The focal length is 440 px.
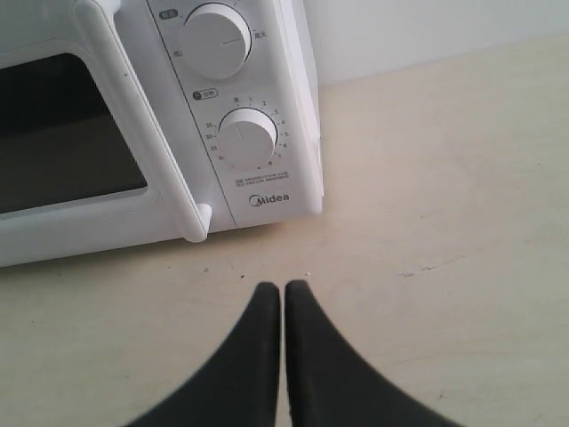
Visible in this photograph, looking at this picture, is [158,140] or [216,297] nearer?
[158,140]

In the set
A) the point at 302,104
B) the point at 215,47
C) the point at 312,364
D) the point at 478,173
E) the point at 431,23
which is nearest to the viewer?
the point at 312,364

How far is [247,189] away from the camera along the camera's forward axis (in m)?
0.37

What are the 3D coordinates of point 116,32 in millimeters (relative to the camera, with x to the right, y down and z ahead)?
(-102, -99, 271)

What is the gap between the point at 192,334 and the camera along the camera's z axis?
0.34 meters

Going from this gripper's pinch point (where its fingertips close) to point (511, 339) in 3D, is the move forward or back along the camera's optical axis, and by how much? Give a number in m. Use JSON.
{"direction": "forward", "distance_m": 0.155}

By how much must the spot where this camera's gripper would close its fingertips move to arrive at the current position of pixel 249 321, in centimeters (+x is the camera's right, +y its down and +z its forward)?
(-0.9, -0.7, -2.6)

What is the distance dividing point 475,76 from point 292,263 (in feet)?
1.21

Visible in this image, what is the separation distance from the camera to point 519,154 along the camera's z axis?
0.42 meters

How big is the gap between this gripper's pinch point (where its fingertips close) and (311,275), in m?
0.24

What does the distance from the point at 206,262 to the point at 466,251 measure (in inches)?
8.69

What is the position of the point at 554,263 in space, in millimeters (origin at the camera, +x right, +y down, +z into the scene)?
(191, 49, 312)

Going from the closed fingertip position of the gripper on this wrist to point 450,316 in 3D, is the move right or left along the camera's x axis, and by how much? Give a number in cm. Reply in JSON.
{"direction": "right", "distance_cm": 11.1}

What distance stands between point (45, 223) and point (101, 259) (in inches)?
2.55

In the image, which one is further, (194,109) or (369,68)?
(369,68)

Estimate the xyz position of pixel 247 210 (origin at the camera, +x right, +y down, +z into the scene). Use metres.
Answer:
(-0.031, 0.014, 0.386)

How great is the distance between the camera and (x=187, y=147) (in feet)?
1.16

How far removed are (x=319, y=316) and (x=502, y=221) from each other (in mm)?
310

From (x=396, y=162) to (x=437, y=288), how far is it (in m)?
0.17

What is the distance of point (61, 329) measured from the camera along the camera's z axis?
378mm

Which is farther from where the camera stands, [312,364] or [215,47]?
[215,47]

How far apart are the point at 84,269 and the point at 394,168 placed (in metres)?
0.33

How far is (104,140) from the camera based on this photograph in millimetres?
357

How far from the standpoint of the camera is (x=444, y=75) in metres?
0.59

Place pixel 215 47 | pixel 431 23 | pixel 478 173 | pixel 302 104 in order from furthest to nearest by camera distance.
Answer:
1. pixel 431 23
2. pixel 478 173
3. pixel 302 104
4. pixel 215 47

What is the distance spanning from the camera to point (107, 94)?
30.7 cm

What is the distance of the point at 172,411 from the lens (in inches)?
2.50
